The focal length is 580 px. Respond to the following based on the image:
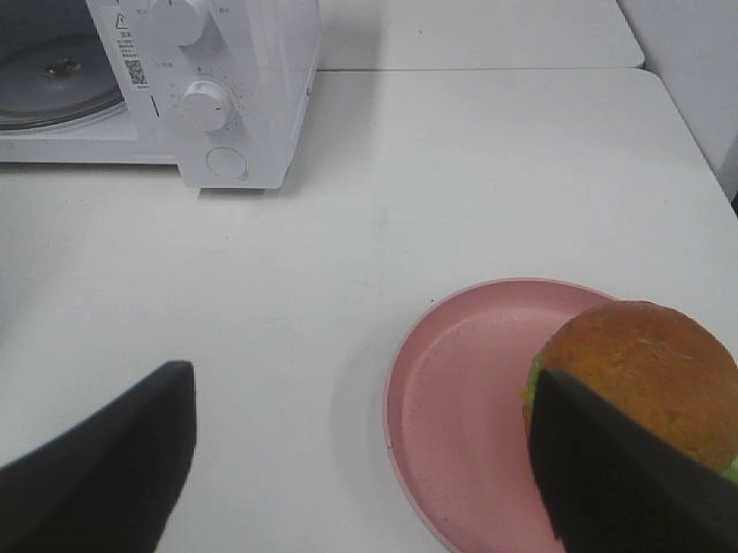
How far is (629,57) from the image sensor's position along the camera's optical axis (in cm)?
68.5

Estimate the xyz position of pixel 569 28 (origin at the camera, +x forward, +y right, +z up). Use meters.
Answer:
(0.736, 0.252, 0.288)

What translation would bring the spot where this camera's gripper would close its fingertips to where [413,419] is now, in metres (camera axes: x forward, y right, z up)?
(0.255, 0.028, -0.075)

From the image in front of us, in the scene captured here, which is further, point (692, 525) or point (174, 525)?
point (174, 525)

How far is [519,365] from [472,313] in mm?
50

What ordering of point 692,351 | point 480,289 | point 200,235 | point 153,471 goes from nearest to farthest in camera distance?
point 153,471 → point 692,351 → point 480,289 → point 200,235

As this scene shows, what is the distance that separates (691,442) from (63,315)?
435 millimetres

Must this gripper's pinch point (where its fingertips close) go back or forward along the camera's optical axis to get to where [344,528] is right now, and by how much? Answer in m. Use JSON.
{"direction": "forward", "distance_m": 0.219}

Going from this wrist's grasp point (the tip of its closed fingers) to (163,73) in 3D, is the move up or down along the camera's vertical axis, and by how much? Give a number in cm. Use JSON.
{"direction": "up", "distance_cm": 16.9}

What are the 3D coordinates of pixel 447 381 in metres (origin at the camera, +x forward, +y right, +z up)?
(0.393, 0.053, -0.086)

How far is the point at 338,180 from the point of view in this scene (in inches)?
21.88

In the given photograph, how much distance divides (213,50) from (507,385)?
31.8 centimetres

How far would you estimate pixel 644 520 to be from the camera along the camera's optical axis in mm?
81

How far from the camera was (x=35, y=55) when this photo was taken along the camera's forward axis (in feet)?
2.100

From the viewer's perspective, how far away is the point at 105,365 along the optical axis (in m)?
0.425

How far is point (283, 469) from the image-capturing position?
1.197ft

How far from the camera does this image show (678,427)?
0.273 m

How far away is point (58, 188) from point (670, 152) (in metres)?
0.593

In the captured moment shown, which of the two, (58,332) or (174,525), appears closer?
(174,525)

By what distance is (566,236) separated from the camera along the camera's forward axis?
49.1 centimetres

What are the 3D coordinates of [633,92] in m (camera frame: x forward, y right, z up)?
(0.633, 0.287, 0.178)

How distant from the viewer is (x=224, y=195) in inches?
21.57

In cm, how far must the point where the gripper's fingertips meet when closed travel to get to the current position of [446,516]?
24.9

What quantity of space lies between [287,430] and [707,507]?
0.335m

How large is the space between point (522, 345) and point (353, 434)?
13.5cm

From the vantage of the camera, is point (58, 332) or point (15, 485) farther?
point (58, 332)

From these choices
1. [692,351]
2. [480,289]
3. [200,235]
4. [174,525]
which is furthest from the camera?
[200,235]
